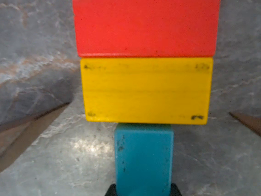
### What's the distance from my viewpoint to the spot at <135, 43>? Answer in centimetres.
Roughly 6.7 centimetres.

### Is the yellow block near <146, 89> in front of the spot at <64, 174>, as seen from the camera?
Yes

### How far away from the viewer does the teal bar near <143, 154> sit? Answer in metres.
0.074 metres or so.

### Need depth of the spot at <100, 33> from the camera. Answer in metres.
It's about 0.068 metres away.

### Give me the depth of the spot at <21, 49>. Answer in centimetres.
9.1 centimetres.

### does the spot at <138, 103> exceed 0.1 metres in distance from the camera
No

